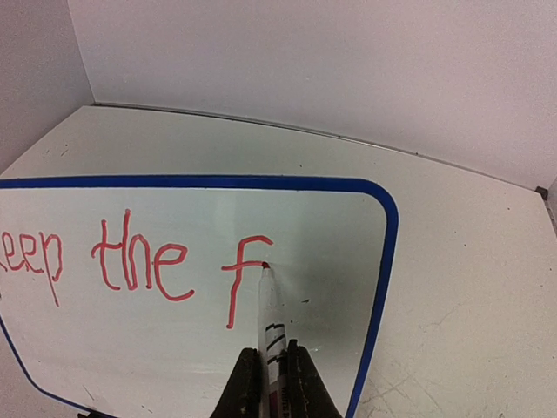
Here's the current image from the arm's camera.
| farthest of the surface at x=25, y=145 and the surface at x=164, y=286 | the surface at x=25, y=145 |
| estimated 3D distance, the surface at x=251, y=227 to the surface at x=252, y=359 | 68 millimeters |
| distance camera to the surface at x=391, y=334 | 275 millimeters |
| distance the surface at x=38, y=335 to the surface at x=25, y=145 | 638 millimeters |
